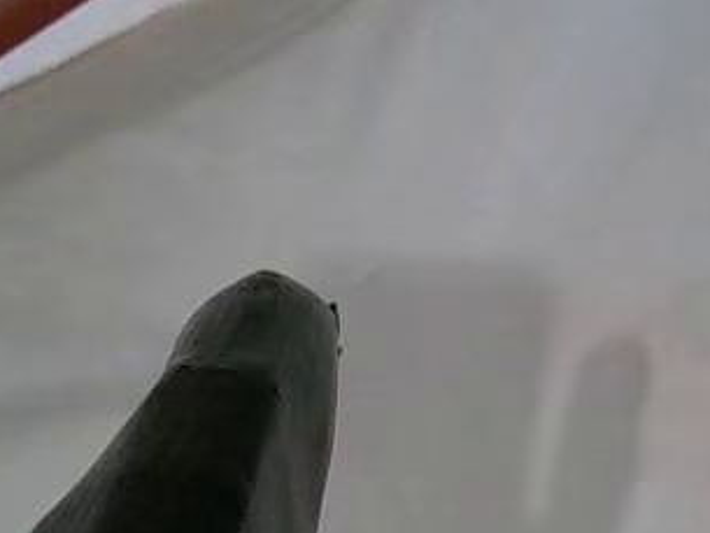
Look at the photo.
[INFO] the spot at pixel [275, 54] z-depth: 17.9 centimeters
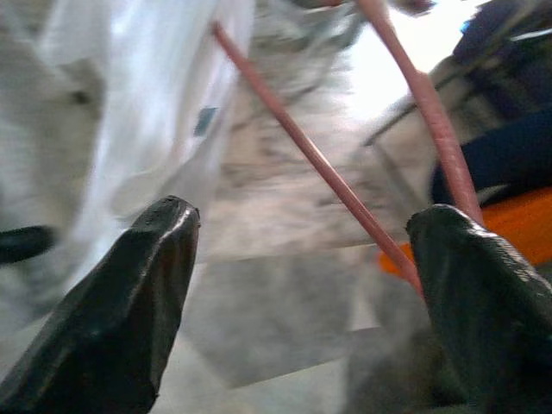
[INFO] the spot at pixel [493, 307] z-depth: 6.5 centimeters
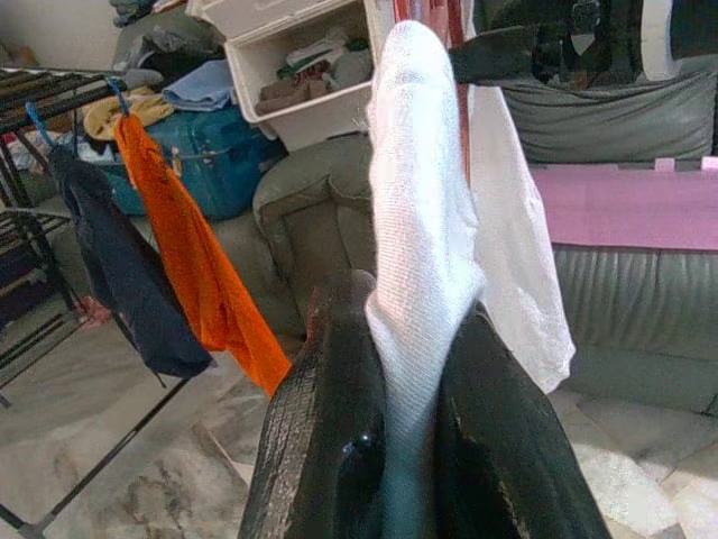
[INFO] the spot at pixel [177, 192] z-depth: 72.7 centimeters
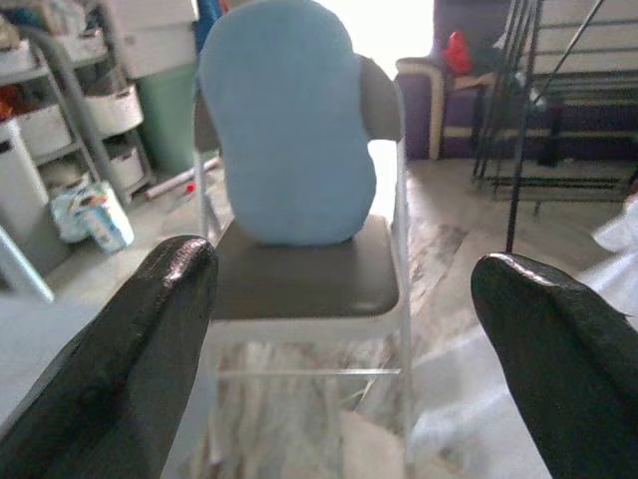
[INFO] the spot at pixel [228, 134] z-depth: 73.5 centimeters
